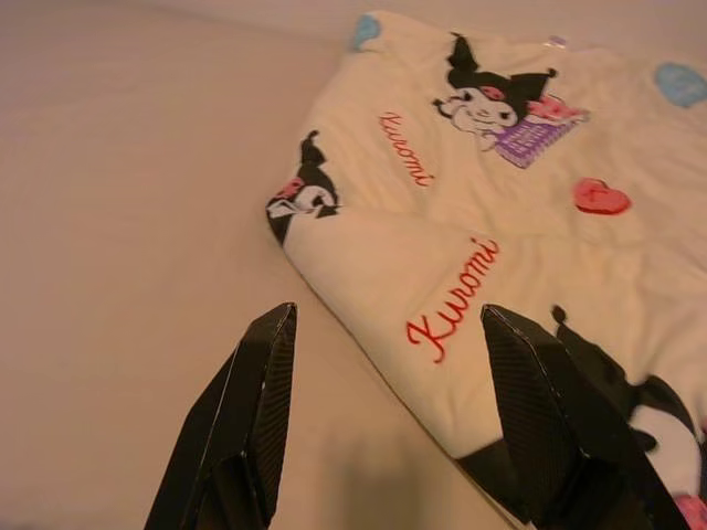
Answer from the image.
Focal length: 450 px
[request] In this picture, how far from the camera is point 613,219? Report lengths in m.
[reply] 0.587 m
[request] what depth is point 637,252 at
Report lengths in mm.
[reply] 504 mm
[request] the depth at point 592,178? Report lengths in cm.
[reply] 63.4 cm
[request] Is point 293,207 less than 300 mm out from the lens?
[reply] nope
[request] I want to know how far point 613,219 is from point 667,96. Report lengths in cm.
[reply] 30.2 cm
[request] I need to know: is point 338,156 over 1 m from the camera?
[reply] nope
